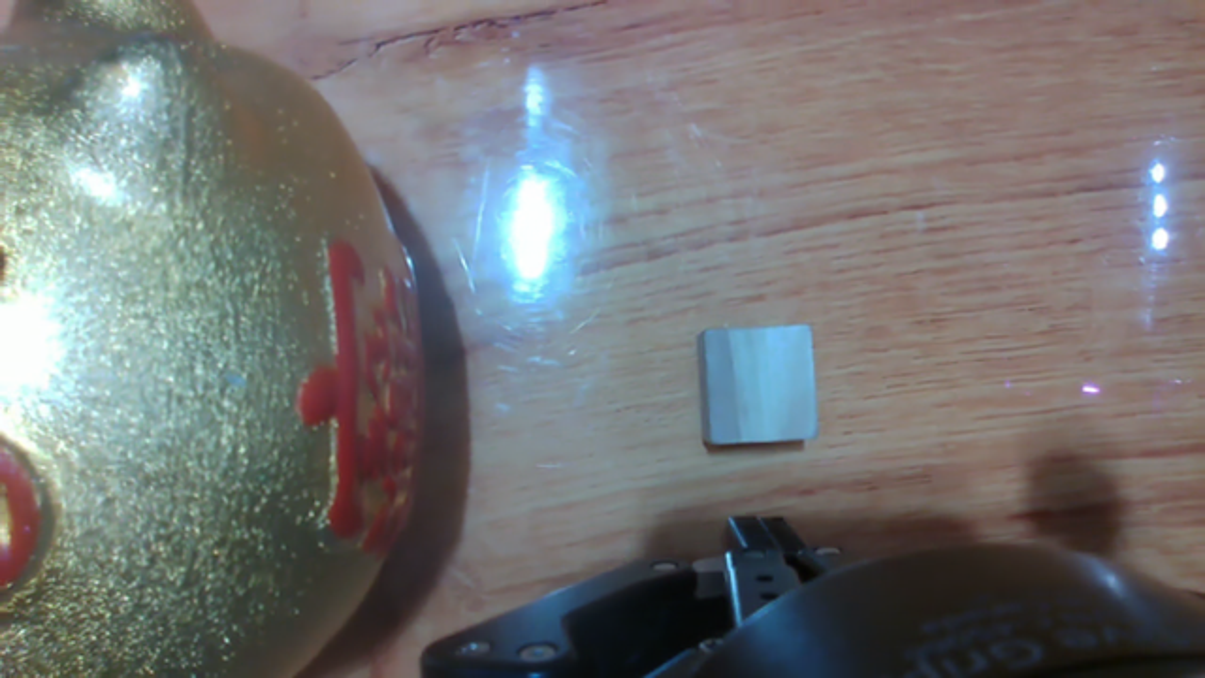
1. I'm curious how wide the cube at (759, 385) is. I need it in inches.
Close to 1.1 in.
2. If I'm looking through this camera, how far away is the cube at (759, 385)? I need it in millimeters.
Approximately 218 mm.
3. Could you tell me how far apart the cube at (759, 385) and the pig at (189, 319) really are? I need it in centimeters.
Approximately 13.3 cm.
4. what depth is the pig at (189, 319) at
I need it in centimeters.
It's roughly 13.9 cm from the lens.
